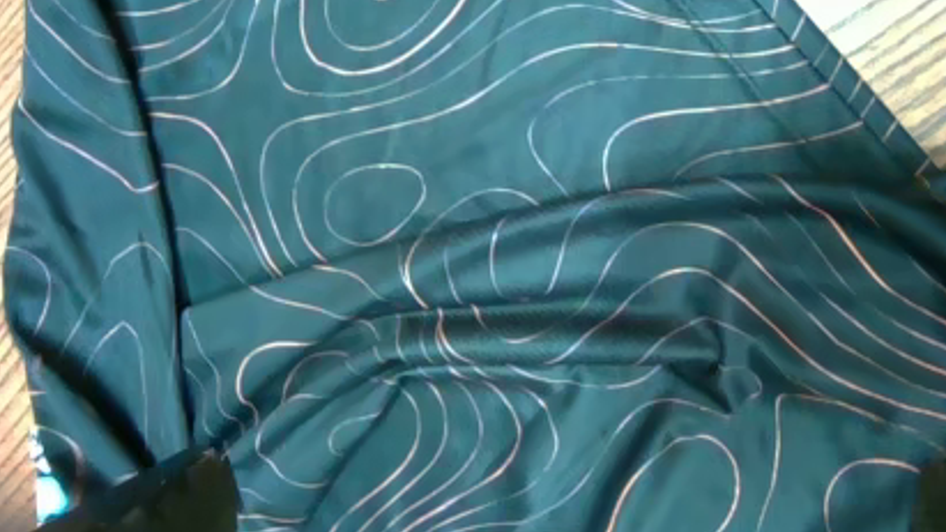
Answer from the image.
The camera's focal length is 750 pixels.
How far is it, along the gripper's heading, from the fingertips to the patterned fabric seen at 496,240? About 16.7cm.
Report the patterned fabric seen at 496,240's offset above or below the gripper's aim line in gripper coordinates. It's 4.7cm down in the gripper's frame.
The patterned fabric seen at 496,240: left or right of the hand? The patterned fabric seen at 496,240? left.
